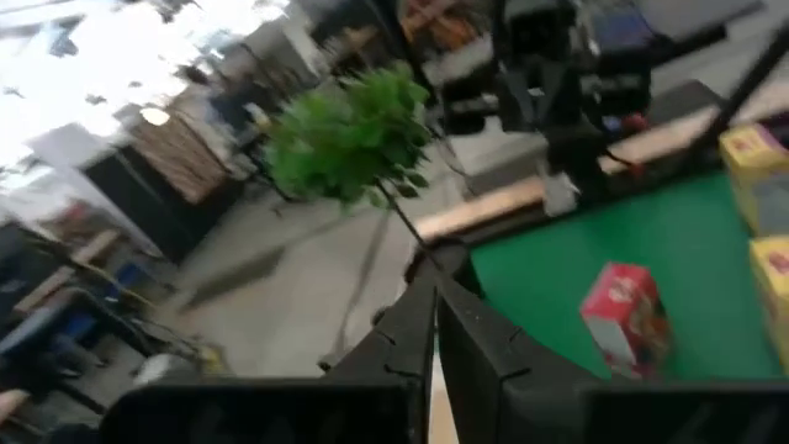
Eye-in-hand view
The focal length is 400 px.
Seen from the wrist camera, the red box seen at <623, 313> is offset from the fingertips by 0.20 m right.
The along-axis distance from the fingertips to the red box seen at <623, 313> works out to 0.23 m.
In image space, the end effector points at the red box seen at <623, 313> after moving down.
